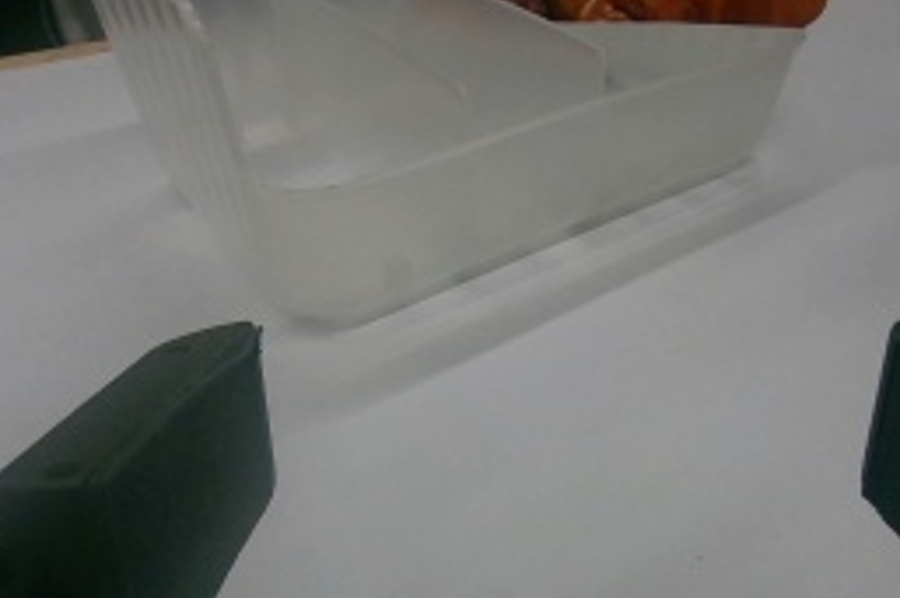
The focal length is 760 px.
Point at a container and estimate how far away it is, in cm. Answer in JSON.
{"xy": [481, 159], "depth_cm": 22.3}
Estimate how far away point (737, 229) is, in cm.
28.7
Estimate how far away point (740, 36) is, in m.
0.315
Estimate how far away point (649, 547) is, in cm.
17.8
